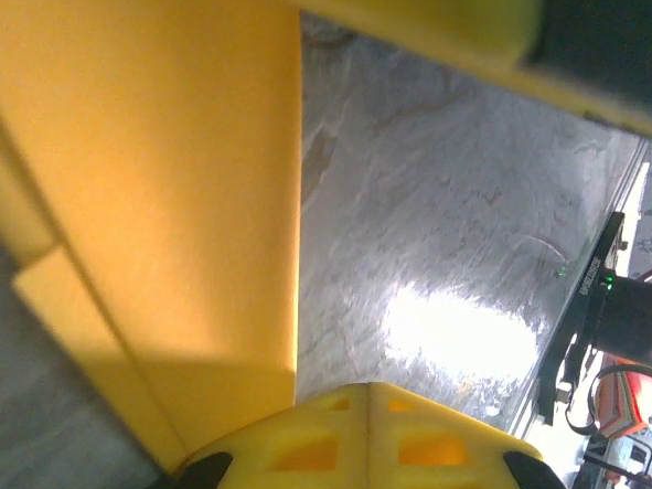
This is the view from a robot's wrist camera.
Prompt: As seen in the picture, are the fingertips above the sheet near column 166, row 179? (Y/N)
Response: N.

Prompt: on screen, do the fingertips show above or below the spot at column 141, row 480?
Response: Above.

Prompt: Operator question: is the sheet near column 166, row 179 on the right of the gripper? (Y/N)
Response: N.

